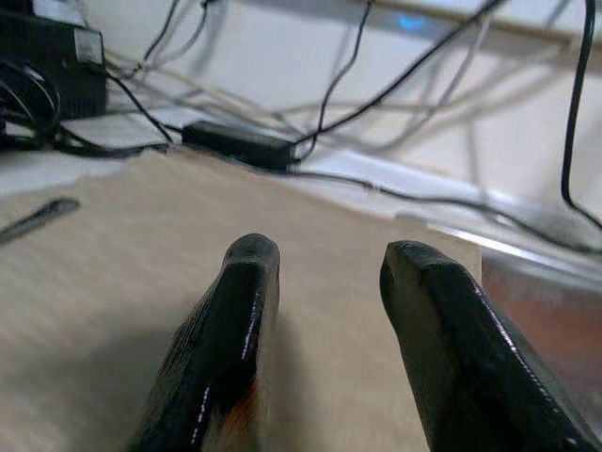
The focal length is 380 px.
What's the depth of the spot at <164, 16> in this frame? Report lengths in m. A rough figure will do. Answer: ~0.49 m.
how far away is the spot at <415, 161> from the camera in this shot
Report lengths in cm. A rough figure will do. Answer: ~47 cm.
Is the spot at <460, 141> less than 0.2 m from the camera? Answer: Nope.
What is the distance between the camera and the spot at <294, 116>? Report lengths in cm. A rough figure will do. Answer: ~47 cm.
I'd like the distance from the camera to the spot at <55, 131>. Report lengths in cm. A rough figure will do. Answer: ~36 cm.
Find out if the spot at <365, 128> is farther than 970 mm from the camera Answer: Nope.
